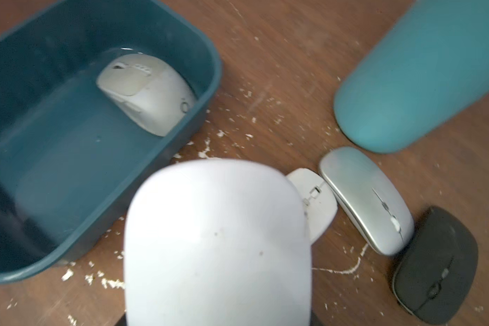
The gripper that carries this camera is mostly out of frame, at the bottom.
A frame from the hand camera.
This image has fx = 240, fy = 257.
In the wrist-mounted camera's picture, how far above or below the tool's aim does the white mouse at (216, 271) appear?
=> up 3.8 cm
